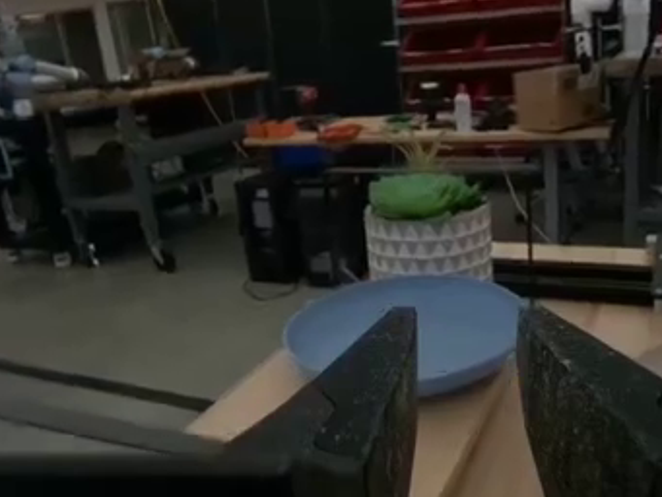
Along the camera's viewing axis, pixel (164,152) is 12.0 ft out.
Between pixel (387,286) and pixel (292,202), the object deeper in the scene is pixel (292,202).
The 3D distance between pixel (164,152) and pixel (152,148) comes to 0.2 ft.
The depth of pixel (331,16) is 14.0 ft.
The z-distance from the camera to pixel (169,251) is 12.2 ft.
